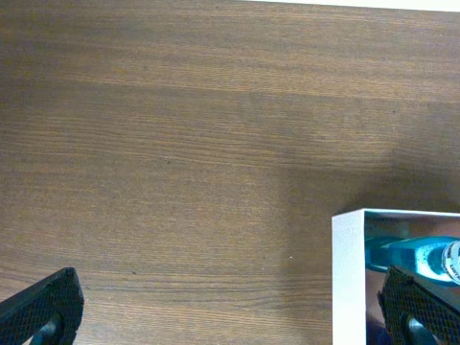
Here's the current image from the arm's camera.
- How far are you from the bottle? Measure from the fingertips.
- About 21.1 centimetres.
